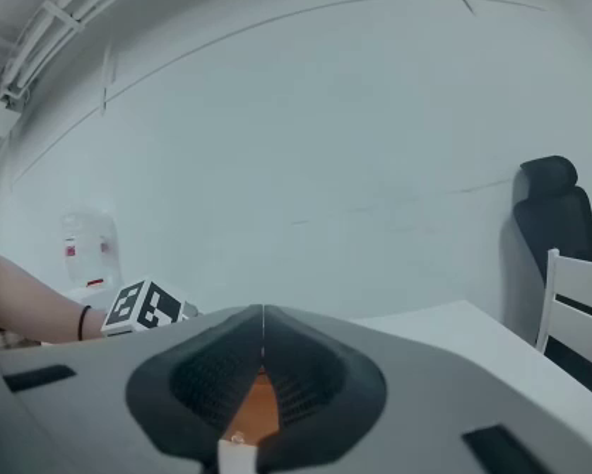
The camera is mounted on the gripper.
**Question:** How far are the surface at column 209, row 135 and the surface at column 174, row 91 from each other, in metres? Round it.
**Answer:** 0.40

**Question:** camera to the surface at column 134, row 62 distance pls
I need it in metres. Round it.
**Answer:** 0.90

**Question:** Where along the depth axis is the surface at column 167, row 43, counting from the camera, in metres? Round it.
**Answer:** 0.85

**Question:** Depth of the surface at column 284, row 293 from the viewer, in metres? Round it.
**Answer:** 0.91

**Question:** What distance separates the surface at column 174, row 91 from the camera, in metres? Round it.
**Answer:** 0.88

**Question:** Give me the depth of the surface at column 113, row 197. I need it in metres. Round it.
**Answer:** 1.01

